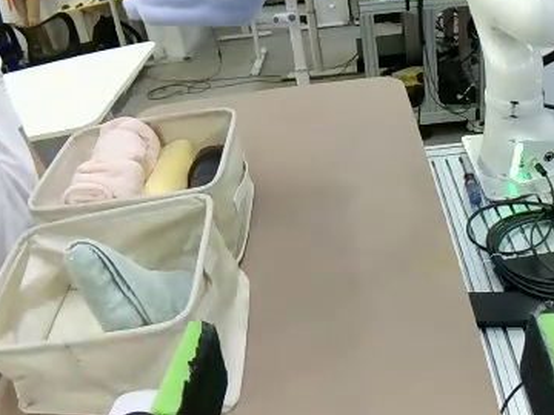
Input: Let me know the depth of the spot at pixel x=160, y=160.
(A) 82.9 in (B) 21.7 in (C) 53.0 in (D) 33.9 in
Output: (D) 33.9 in
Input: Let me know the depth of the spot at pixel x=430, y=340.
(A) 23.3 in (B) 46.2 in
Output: (A) 23.3 in
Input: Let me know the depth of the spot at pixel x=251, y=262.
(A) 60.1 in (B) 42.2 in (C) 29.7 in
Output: (C) 29.7 in
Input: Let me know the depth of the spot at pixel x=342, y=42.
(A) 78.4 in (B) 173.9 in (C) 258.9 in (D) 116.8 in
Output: (B) 173.9 in
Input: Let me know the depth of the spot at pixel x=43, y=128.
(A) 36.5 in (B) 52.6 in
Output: (B) 52.6 in
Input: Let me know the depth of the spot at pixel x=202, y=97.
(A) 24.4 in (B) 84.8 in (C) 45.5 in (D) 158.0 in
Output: (D) 158.0 in
